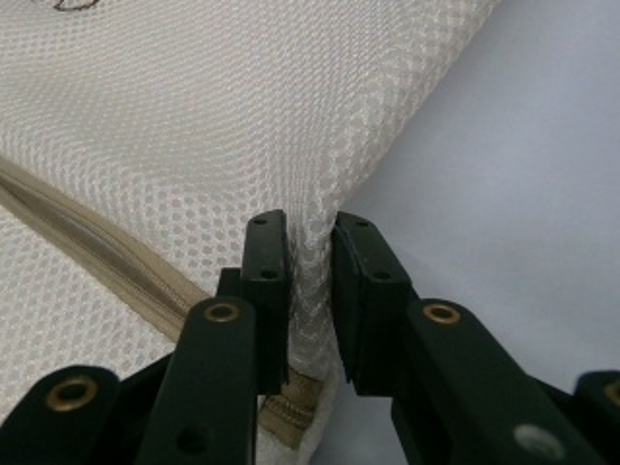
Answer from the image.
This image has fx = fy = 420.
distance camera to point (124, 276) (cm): 12
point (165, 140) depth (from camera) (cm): 15
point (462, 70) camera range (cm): 16
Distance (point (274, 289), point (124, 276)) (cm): 6
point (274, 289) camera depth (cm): 8
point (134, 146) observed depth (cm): 15
